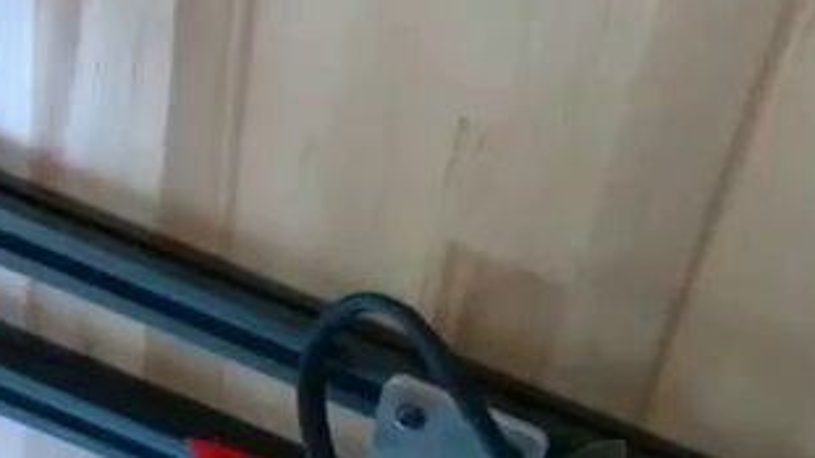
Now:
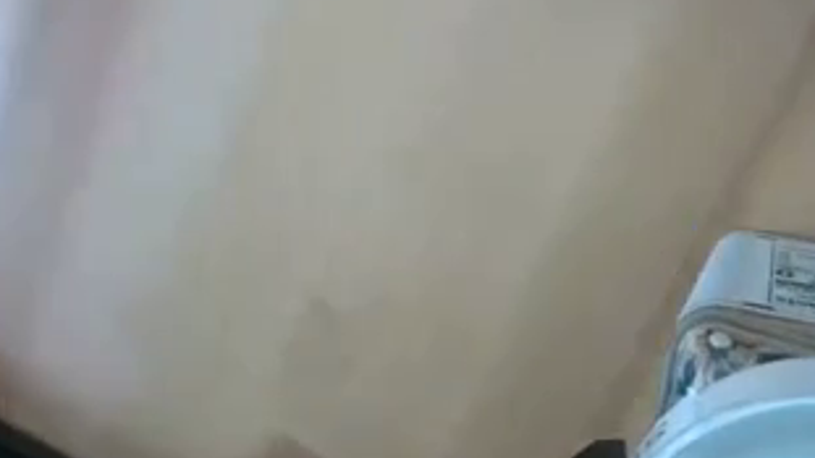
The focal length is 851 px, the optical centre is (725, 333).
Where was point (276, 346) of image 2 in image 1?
[434, 167]
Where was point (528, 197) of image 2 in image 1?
[624, 1]
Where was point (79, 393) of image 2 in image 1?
[285, 232]
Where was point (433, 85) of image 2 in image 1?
out of view
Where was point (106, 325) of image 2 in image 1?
[295, 171]
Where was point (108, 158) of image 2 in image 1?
[272, 27]
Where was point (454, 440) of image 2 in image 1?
[592, 224]
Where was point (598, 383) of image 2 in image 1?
[706, 156]
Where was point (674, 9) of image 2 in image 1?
out of view
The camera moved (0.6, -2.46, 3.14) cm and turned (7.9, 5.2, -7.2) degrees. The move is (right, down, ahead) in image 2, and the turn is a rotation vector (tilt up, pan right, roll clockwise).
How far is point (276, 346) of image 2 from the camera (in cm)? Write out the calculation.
Match in image 1: (434, 167)
Lens distortion: small
With the camera's turn undone = (434, 167) rotated by (-7.9, -5.2, 7.2) degrees = (368, 242)
Shift in y = 242 - 346 = -104 px
Pixels from centre = 242 - 333 = -91 px
Depth = (focal length * move down - pixels from centre * move ahead) / shift = (851 * (-2.46) - (-91) * 3.14) / (-104) = (-2093.46 - (-285.74)) / (-104) = -1807.72 / (-104) = 17.4 cm
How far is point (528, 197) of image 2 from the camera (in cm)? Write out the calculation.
Match in image 1: (624, 1)
Lens distortion: small
With the camera's turn undone = (624, 1) rotated by (-7.9, -5.2, 7.2) degrees = (585, 112)
Shift in y = 112 - 197 = -85 px
Pixels from centre = 112 - 333 = -221 px
Depth = (focal length * move down - pixels from centre * move ahead) / shift = (851 * (-2.46) - (-221) * 3.14) / (-85) = (-2093.46 - (-693.94)) / (-85) = -1399.52 / (-85) = 16.5 cm
